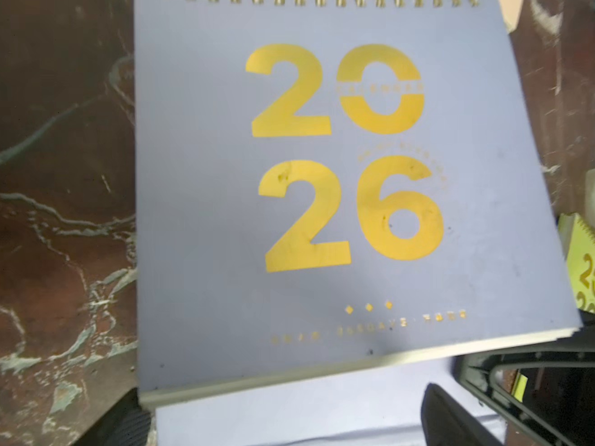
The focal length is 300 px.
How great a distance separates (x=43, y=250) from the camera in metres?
0.130

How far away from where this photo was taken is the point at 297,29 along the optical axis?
107 mm

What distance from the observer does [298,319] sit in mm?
87

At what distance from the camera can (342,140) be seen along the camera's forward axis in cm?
10.0

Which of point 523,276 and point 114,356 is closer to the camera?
point 523,276

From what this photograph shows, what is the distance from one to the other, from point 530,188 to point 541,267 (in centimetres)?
2.6

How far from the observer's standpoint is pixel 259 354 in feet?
0.272

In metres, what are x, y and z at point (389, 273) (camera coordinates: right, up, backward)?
(0.028, -0.015, -0.095)

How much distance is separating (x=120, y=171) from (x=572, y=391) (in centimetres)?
22.8

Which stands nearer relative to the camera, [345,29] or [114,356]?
[345,29]

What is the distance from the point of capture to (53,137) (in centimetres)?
13.1

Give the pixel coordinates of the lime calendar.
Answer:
(590,275)

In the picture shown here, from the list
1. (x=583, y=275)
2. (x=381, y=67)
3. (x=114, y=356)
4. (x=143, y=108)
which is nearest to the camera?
(x=143, y=108)

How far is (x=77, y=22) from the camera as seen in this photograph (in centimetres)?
13.5

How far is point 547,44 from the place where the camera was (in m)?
0.348

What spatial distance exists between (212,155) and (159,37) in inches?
1.61

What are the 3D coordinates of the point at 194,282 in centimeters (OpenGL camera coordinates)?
(-2.9, -1.6, -8.2)

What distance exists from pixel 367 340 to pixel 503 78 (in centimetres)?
10.7
